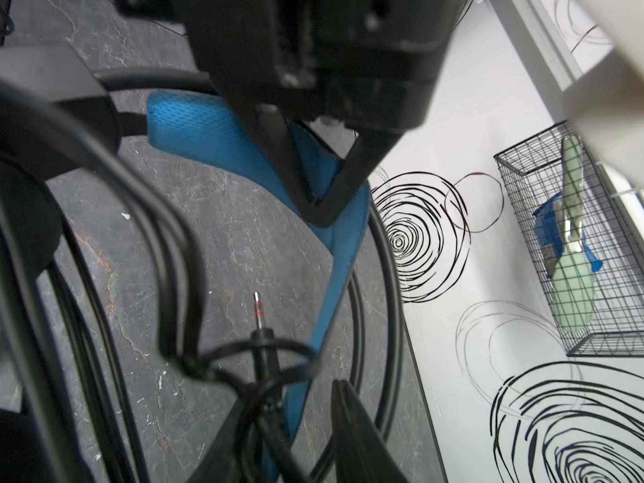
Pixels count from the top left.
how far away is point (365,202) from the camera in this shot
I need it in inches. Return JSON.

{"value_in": 4.5}

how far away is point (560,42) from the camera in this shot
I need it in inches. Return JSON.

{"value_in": 19.9}

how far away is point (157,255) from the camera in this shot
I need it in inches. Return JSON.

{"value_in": 2.7}

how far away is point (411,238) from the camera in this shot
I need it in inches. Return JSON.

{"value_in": 28.3}

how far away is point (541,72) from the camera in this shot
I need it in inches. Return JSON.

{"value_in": 21.2}

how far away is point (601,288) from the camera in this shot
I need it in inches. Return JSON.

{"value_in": 17.9}

